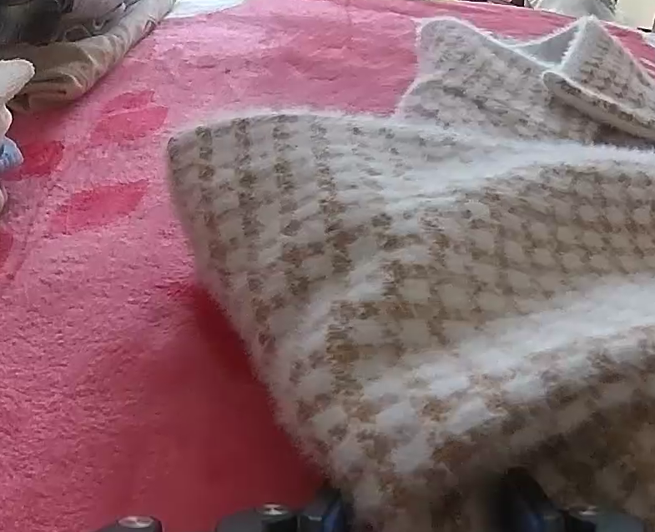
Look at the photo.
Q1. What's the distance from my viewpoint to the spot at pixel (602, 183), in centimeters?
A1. 15.6

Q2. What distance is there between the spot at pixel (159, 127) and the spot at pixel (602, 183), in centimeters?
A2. 26.1

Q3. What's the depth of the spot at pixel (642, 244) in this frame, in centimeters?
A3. 15.2

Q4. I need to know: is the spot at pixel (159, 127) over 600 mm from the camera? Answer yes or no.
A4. No.

